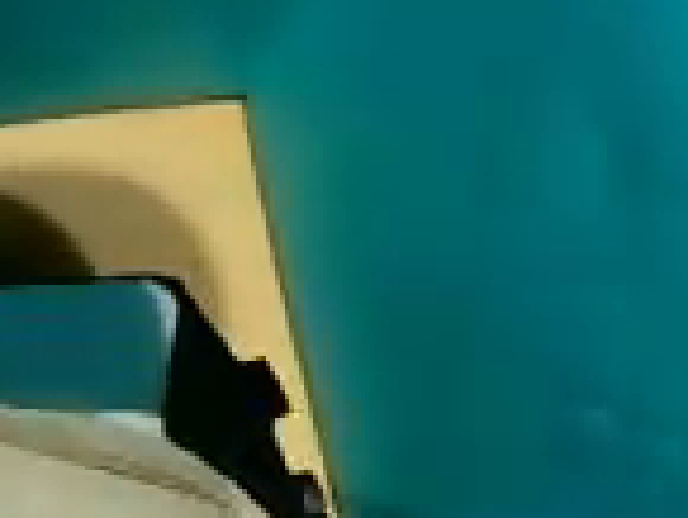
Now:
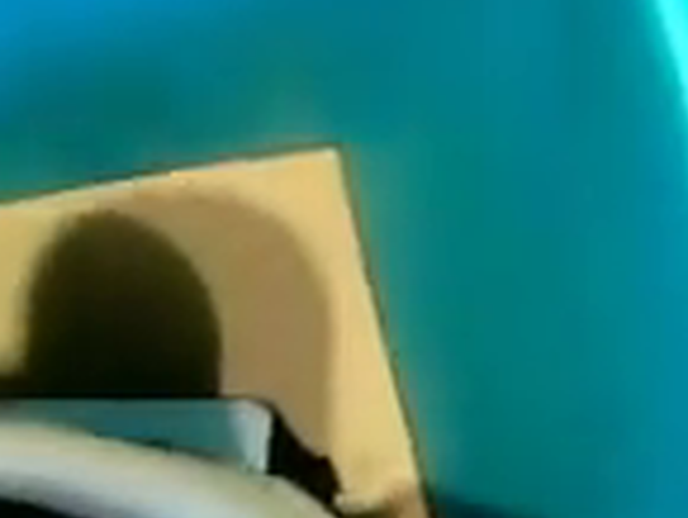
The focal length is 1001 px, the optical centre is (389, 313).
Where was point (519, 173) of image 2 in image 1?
[480, 98]
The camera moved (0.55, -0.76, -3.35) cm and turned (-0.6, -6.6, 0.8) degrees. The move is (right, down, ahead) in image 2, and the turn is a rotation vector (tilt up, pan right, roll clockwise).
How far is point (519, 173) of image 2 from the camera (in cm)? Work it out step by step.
Match in image 1: (480, 98)
Lens distortion: small
With the camera's turn undone = (480, 98) rotated by (0.6, 6.6, -0.8) degrees = (595, 81)
Parallax in y = 81 − 173 = -92 px
Pixels from centre = 81 − 313 = -232 px
Depth = (focal length × move down − pixels from centre × move ahead) / parallax = (1001 × (-0.76) − (-232) × (-3.35)) / (-92) = (-760.76 − 777.2) / (-92) = -1537.96 / (-92) = 16.7 cm
